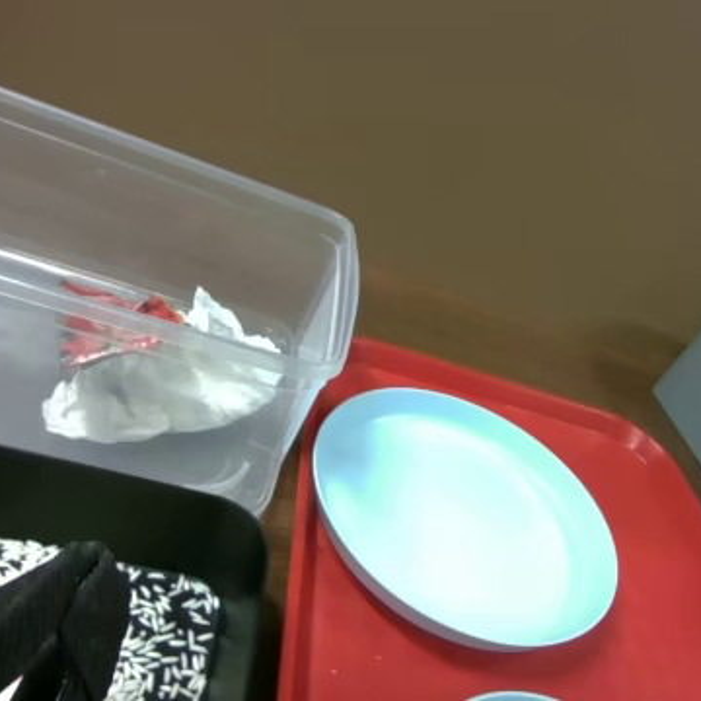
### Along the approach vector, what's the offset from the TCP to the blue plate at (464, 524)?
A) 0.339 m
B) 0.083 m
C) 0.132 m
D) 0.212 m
D

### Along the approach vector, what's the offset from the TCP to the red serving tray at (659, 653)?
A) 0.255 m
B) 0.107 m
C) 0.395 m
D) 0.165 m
D

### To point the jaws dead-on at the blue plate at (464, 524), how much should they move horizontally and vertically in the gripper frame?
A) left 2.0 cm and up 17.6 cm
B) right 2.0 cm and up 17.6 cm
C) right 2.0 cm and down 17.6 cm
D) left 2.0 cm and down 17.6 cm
C

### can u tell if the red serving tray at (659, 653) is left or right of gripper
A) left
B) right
B

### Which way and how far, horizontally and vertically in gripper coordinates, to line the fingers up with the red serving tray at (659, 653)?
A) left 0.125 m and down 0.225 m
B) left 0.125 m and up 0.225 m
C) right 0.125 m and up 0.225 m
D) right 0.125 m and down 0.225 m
D

